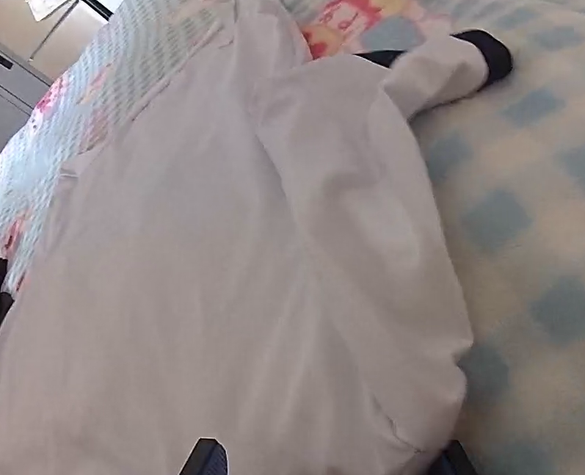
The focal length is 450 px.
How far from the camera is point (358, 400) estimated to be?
0.371ft

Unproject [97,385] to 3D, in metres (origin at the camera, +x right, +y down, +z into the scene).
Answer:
(-0.099, 0.070, 0.203)

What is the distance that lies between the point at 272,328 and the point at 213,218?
75mm

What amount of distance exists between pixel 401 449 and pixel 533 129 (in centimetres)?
9.2

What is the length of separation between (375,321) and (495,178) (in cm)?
5.0

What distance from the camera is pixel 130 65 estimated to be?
71.9 cm

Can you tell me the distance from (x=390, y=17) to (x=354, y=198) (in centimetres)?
17.1

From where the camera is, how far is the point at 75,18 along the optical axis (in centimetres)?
187.4

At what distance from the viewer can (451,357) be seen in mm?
98

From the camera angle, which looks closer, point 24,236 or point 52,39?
point 24,236

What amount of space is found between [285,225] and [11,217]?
2.964ft

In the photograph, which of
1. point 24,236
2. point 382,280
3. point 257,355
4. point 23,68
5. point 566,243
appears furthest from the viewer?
point 23,68

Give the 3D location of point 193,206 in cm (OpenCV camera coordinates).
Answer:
(-5.0, -1.7, 22.5)

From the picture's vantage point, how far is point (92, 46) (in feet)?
3.46

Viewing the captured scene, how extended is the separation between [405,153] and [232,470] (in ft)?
0.37

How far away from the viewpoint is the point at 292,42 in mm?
281

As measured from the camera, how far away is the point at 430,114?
0.14 meters

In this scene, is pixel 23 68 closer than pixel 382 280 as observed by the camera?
No

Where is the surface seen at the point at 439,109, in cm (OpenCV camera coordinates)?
(4.7, -4.4, 14.0)

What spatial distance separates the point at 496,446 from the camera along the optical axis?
87 mm

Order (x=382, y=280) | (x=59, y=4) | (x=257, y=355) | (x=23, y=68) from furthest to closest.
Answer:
(x=23, y=68), (x=59, y=4), (x=257, y=355), (x=382, y=280)

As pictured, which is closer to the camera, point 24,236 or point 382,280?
point 382,280

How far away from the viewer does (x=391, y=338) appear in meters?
0.10
